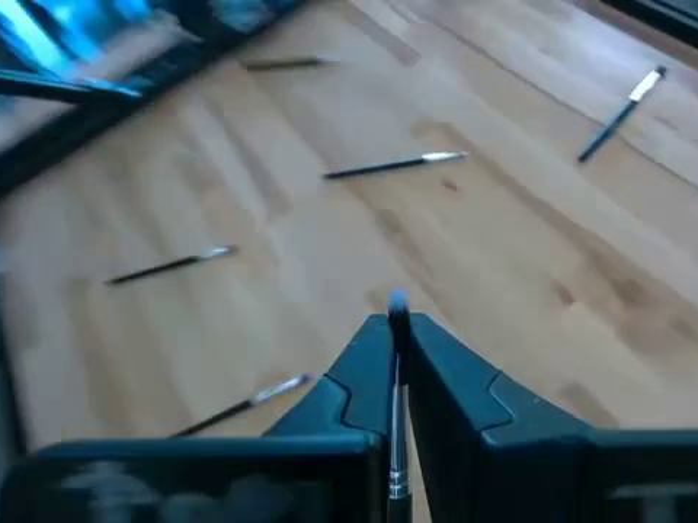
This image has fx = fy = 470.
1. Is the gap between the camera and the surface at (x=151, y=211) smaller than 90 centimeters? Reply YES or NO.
YES
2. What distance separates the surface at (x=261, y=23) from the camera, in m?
It's about 0.626 meters away.
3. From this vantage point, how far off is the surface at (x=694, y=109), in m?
The camera is 0.417 meters from the surface at (x=694, y=109).
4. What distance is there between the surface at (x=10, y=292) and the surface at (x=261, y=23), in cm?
Best guess: 44.5 centimeters.
